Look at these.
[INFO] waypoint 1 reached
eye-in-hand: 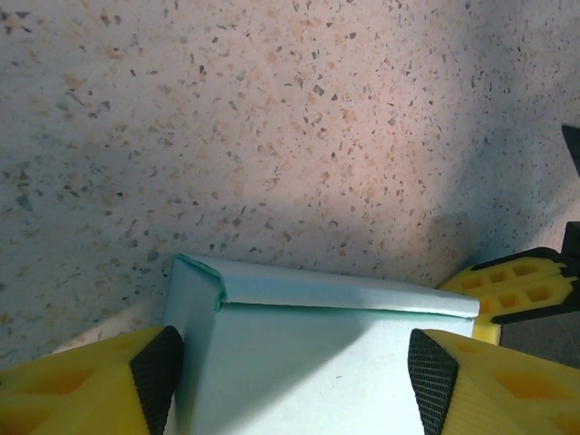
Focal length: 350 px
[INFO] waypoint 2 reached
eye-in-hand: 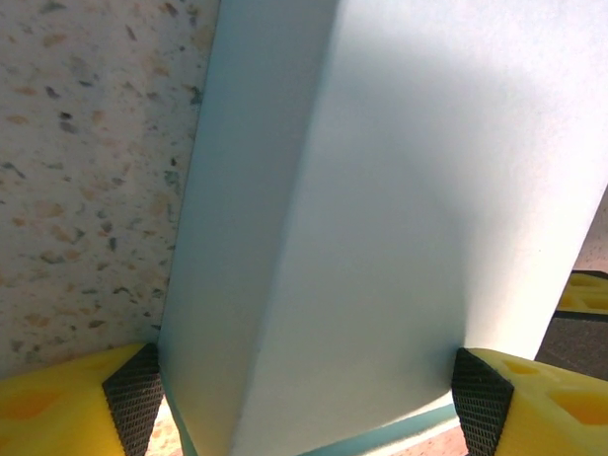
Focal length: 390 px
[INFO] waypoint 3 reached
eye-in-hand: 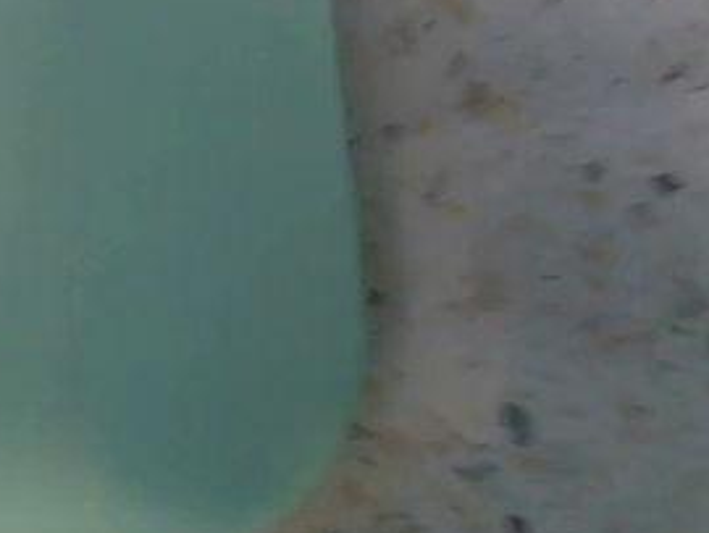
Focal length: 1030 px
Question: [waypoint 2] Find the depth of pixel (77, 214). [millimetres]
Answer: Around 73 mm.

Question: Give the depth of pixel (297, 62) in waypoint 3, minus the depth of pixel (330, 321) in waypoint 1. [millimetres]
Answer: 25 mm.

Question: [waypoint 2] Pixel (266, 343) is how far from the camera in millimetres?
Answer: Around 65 mm.

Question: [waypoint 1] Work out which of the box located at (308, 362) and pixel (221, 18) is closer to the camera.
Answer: The box located at (308, 362).

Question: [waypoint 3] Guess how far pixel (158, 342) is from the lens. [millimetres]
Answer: Around 120 mm.

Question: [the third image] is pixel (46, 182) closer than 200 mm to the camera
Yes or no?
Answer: Yes.

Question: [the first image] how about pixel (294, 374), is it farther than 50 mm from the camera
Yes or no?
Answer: Yes.

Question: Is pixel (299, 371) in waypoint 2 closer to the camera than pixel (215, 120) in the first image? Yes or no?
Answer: Yes.

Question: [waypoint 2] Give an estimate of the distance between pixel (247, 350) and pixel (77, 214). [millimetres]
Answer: Around 42 mm.

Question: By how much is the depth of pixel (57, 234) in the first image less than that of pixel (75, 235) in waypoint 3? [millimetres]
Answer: 27 mm.

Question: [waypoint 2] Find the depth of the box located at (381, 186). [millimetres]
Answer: Around 66 mm.

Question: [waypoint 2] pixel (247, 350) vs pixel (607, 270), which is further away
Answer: Pixel (607, 270).

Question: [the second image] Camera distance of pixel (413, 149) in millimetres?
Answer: Around 67 mm.

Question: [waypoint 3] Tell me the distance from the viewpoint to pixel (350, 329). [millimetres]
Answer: Around 115 mm.

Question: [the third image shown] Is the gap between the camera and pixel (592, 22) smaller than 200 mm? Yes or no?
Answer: Yes.

